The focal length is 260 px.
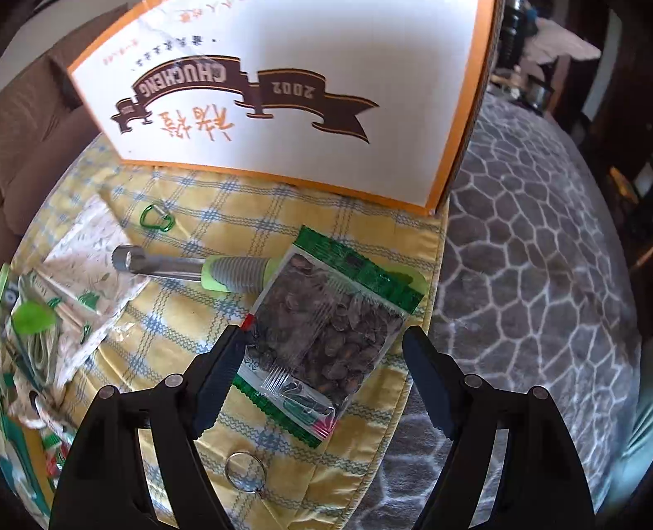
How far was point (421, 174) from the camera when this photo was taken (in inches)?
4.94

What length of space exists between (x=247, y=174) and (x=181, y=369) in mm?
139

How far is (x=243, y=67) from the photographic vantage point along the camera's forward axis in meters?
0.10

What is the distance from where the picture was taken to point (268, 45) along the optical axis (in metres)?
0.08

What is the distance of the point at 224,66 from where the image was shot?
9.5cm

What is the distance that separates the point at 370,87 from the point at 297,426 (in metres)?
0.16

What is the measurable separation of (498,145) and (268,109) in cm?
23.6

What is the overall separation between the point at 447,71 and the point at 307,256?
106 mm

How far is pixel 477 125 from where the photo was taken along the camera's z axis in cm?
22.3

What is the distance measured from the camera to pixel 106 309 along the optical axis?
0.413 feet

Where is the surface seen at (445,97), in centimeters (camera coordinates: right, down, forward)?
(5.1, -7.1, 8.2)

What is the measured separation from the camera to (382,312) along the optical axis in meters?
0.11

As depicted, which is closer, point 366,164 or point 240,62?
point 240,62

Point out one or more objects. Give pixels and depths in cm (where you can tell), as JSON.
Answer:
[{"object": "yellow checked cloth", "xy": [284, 211], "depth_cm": 16.3}, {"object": "green carabiner", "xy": [157, 218], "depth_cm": 16.9}, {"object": "keyring", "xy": [244, 472]}, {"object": "metal corer", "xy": [192, 267], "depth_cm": 14.2}]

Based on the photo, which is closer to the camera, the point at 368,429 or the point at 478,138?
the point at 368,429

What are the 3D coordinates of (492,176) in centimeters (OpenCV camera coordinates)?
(14.7, -7.8, 18.1)

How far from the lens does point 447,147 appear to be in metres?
0.10

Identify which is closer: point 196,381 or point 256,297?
point 196,381
